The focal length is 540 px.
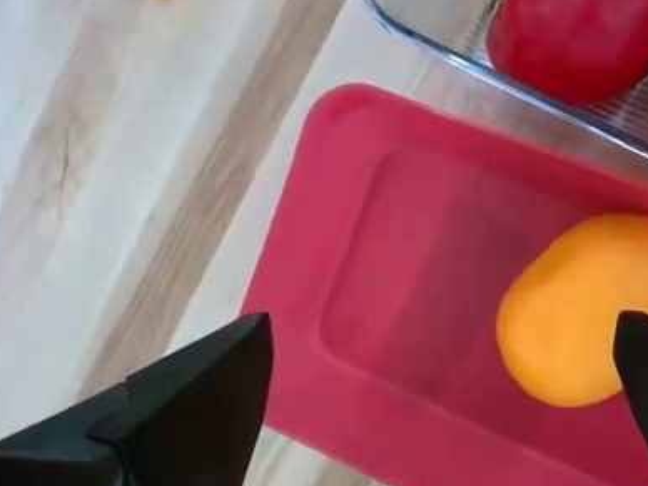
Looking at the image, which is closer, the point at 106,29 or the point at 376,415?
the point at 376,415

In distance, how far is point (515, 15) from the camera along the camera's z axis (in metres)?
0.173

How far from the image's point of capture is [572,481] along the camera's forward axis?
222mm

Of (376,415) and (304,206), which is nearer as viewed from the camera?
(304,206)

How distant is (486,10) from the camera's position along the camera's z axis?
0.762 feet

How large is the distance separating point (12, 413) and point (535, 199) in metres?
0.317

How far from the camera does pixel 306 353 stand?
0.830 ft

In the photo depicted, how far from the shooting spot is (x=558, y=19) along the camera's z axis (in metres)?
0.165

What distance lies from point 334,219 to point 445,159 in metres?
0.057

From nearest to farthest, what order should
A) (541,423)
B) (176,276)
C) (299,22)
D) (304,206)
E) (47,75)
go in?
(304,206) → (541,423) → (299,22) → (176,276) → (47,75)

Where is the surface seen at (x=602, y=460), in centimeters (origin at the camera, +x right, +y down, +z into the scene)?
(12.1, 9.5, 22.0)

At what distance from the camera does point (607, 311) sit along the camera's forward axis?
0.170 metres

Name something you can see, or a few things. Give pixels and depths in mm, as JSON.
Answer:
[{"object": "red bin", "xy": [354, 274], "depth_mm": 258}, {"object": "smooth orange oval fruit", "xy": [600, 308], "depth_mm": 171}]

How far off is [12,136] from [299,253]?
0.207 m

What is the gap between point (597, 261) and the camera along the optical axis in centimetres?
17.2

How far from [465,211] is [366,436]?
0.345 ft

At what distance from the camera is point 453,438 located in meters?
0.230

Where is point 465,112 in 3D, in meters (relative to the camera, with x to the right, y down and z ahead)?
(0.064, -0.058, 0.237)
